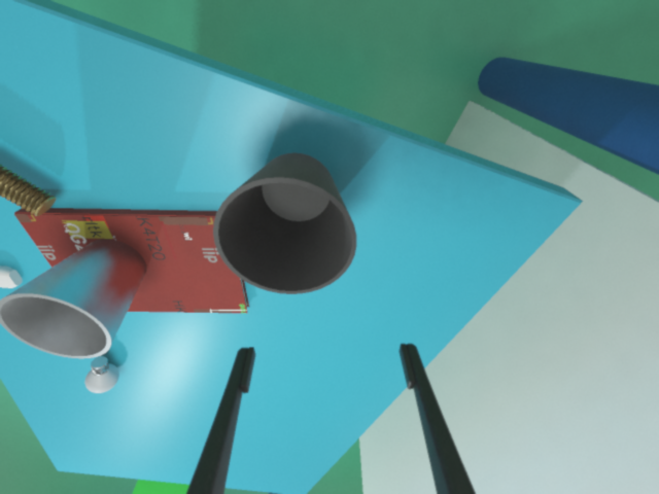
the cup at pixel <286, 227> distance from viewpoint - 9.7 in
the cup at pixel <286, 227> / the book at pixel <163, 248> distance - 4.6 in
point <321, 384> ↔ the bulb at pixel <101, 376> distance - 10.9 in
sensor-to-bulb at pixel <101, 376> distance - 14.4 in
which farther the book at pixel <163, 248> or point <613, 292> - point <613, 292>
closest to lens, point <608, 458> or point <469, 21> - point <608, 458>
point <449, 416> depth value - 22.2 in
